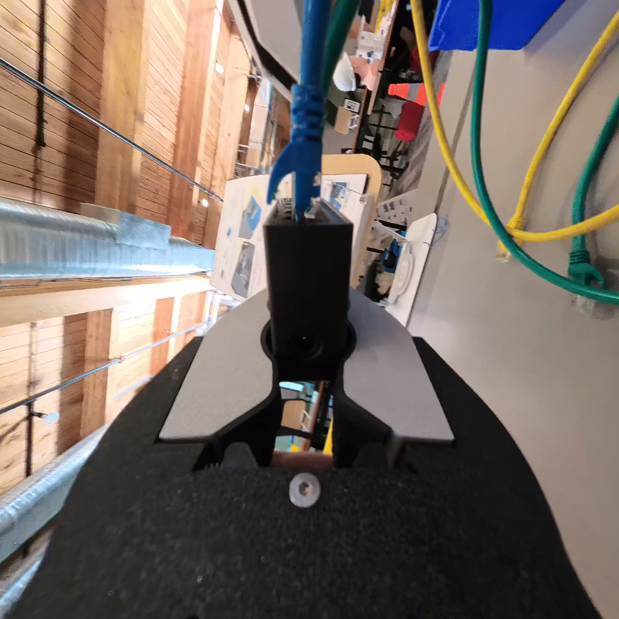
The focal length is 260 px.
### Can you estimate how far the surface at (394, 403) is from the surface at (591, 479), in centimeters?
My estimate is 15.8 centimeters.

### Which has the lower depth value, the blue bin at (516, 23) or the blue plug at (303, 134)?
The blue plug, it seems.

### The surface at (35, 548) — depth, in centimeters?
Looks like 268.0 centimeters.

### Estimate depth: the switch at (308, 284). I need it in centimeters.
Around 7.5 centimeters.

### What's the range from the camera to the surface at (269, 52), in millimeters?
About 80 millimeters from the camera.

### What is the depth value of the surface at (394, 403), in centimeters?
Its depth is about 7.0 centimeters.

